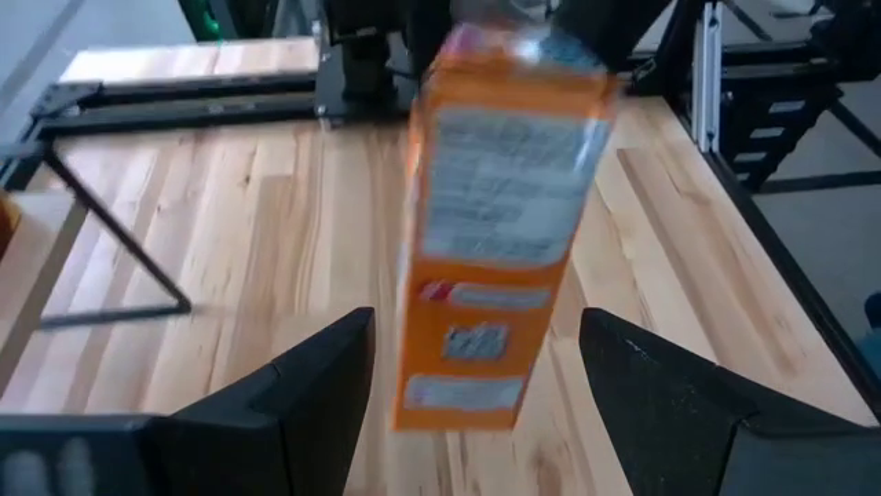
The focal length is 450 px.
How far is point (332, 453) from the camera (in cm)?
7.8
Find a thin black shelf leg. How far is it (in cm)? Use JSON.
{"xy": [97, 317], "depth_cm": 37.4}
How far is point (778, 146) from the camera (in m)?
0.630
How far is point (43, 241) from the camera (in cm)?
23.7
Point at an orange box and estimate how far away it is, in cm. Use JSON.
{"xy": [515, 104], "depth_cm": 8.8}
